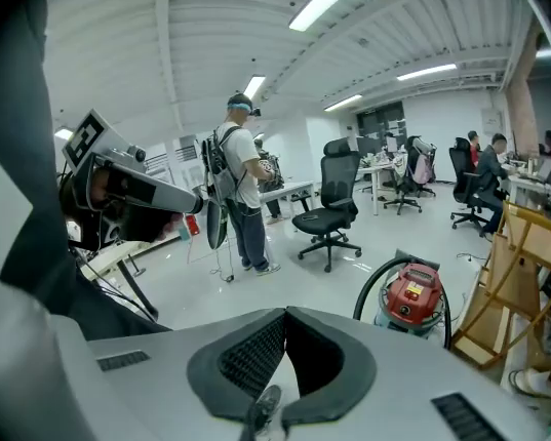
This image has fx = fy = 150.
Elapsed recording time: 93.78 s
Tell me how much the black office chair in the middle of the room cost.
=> Can't tell from the photo.
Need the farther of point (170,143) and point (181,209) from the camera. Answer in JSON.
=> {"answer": "point (170,143)"}
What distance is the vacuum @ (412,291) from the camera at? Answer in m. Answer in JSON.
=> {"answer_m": 0.46}
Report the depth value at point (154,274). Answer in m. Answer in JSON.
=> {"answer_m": 2.21}
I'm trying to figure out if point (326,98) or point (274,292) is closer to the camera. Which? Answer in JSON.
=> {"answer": "point (274,292)"}
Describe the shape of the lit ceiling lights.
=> They are long, straight, narrow strips.
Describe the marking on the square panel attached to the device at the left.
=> It has a blocky black-and-white pattern, like a fiducial marker.
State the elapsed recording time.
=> 93.78 s
